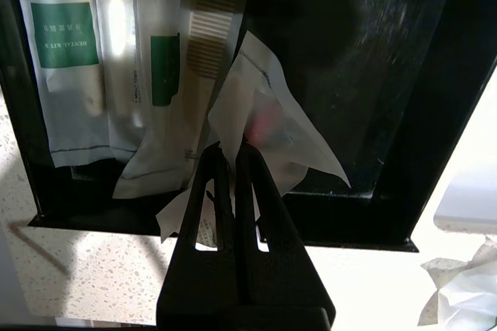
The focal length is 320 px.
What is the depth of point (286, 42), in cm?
16.3
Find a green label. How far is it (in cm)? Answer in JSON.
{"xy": [65, 37], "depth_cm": 15.0}
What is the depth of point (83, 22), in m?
0.15
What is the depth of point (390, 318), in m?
0.27
